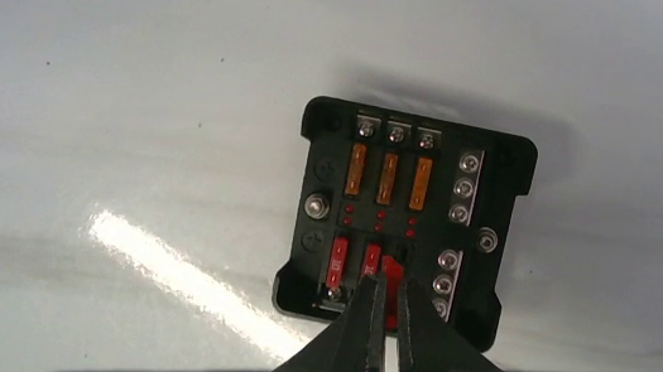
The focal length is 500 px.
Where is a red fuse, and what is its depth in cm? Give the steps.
Pixel: (340, 244)
Edges: (332, 288), (342, 238)
Span in pixels = sqrt((342 - 332)^2 + (288 - 238)^2) = 51 px
True span ≈ 2.0 cm
Depth = focal length * true span / span in pixels = 500 * 2.0 / 51 = 19.6 cm
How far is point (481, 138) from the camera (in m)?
0.184
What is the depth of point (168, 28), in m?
0.207
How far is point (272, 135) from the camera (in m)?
0.212
